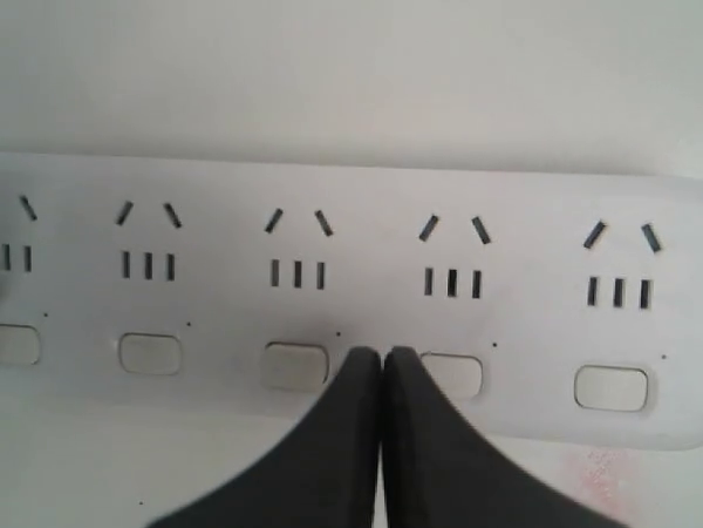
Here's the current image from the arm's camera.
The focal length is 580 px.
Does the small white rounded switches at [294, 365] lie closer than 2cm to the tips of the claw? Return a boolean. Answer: false
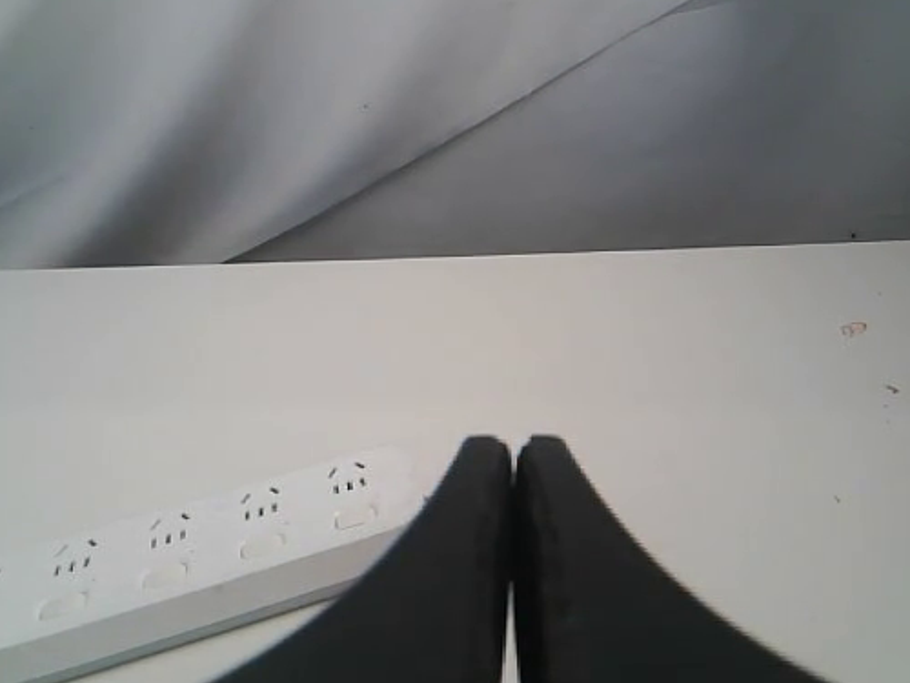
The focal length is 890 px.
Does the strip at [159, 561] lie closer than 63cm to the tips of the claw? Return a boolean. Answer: true
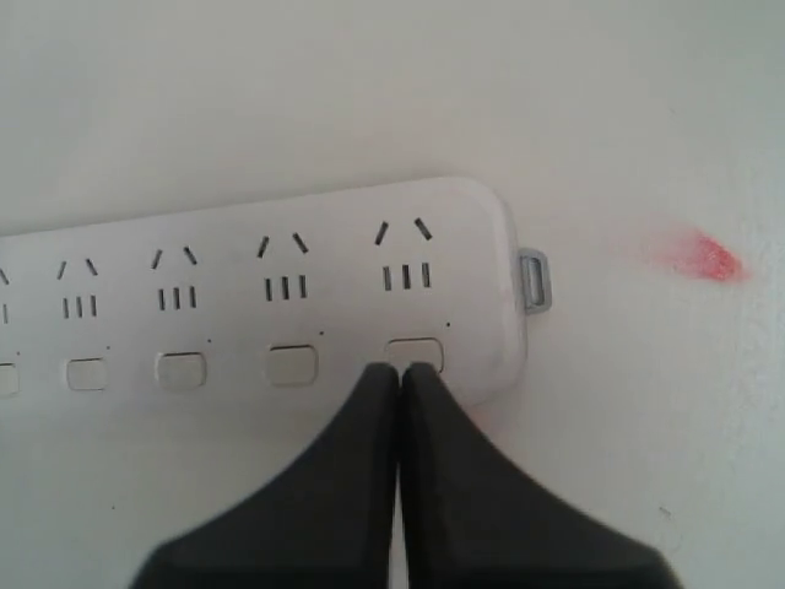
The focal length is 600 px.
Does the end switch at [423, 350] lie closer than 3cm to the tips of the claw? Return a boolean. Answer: false
